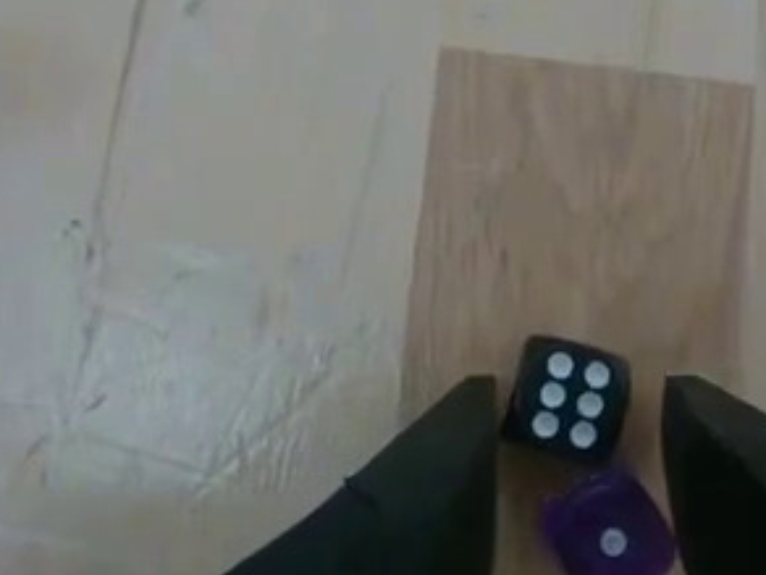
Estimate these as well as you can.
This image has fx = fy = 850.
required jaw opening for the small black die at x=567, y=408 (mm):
14
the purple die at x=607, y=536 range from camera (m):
0.10
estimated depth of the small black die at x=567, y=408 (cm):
10
